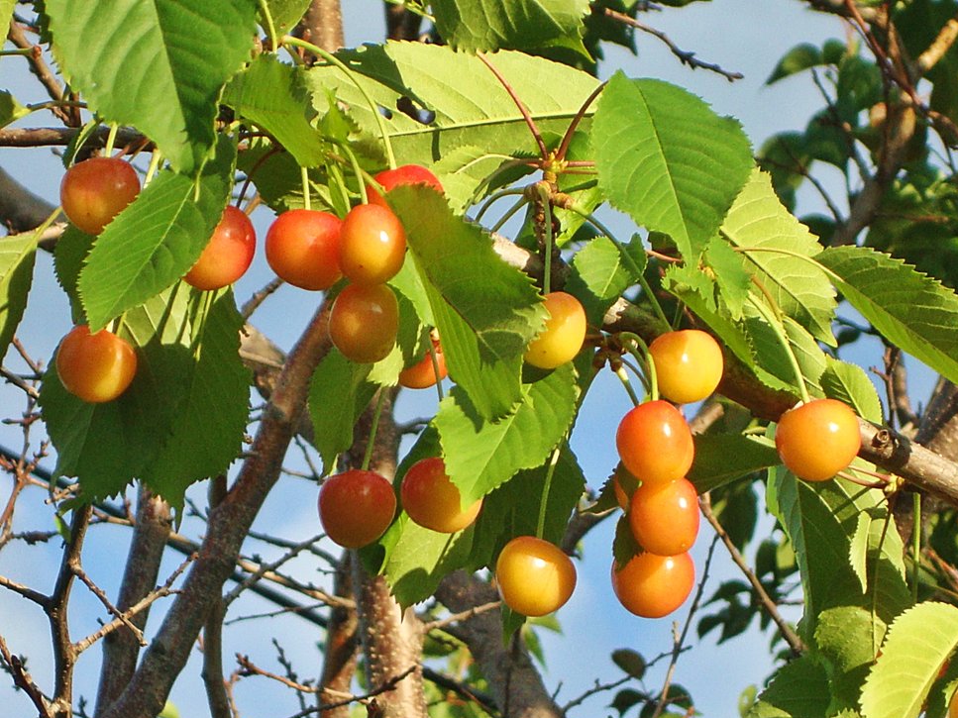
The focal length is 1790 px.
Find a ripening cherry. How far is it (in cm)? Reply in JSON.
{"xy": [225, 253], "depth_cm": 41.5}
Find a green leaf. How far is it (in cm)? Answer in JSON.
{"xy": [457, 98], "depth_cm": 50.6}
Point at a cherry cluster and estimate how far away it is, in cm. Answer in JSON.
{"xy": [663, 476], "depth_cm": 43.4}
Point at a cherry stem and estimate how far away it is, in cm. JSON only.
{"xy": [359, 87], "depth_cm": 44.7}
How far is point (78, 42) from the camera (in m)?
0.377
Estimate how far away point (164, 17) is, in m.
0.377
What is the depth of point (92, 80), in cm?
37.4
